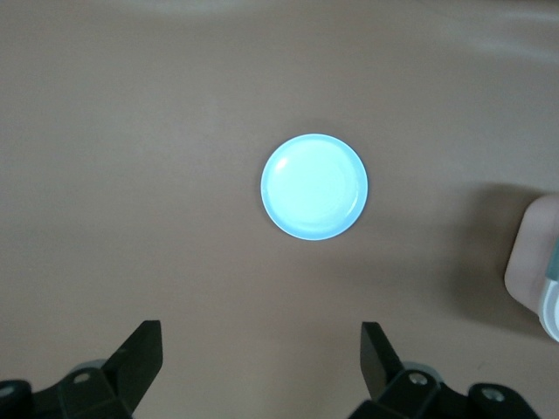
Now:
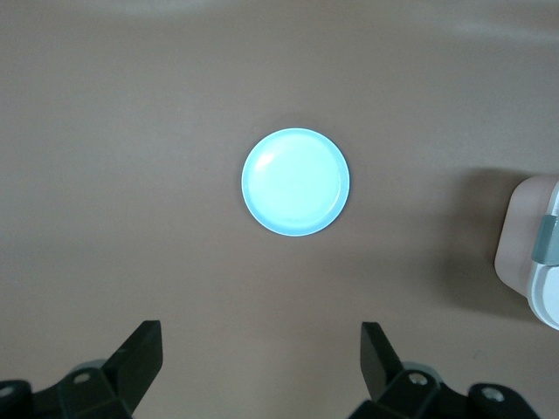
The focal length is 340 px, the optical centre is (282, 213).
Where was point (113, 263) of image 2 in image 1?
[129, 256]
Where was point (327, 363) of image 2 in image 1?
[334, 366]
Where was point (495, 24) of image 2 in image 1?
[519, 42]
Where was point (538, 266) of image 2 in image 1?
[551, 283]
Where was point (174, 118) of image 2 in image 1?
[198, 117]
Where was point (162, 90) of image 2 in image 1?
[187, 89]
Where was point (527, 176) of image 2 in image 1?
[542, 194]
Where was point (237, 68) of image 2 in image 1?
[263, 72]
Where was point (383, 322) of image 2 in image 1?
[389, 327]
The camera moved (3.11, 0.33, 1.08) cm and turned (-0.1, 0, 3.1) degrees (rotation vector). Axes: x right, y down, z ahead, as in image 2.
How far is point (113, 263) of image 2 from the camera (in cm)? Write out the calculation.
Match in image 1: (129, 256)
Lens distortion: small
With the camera's turn undone = (129, 256) rotated by (0.1, 0, -3.1) degrees = (132, 264)
Disparity in x = 132 - 113 = 19 px
Pixels from centre = 132 - 282 = -150 px
Depth = (focal length * move right - pixels from centre * move ahead) / disparity = (340 * 3.11 - (-150) * 1.08) / 19 = (1057.4 - (-162)) / 19 = 1219.4 / 19 = 64.2 cm
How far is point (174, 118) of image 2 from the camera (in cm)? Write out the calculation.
Match in image 1: (198, 117)
Lens distortion: small
With the camera's turn undone = (198, 117) rotated by (0.1, 0, -3.1) degrees = (193, 121)
Disparity in x = 193 - 174 = 19 px
Pixels from centre = 193 - 282 = -89 px
Depth = (focal length * move right - pixels from centre * move ahead) / disparity = (340 * 3.11 - (-89) * 1.08) / 19 = (1057.4 - (-96.12)) / 19 = 1153.52 / 19 = 60.7 cm
